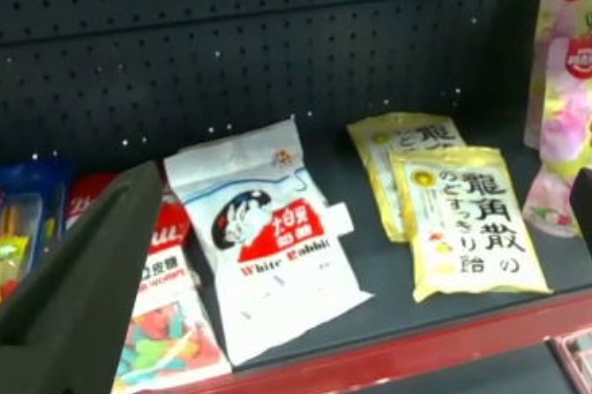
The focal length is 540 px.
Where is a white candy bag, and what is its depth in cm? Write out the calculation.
Pixel: (242, 184)
Edges: (206, 259), (327, 205)
Apparent size = √((327 - 206)² + (259 - 205)²) = 133 px
True size ≈ 12.4 cm
Distance from the camera = focal length · true size / apparent size = 540 · 12.4 / 133 = 50.3 cm
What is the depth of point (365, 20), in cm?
56.4
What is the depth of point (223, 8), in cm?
51.4
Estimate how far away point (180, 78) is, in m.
0.553
